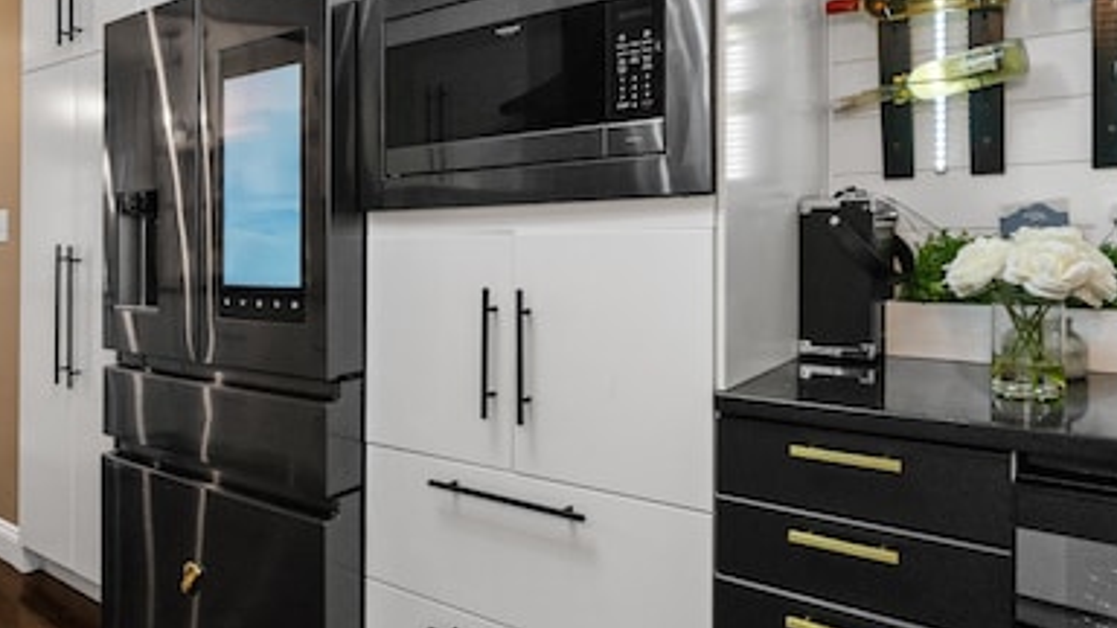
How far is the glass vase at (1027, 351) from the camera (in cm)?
139.9
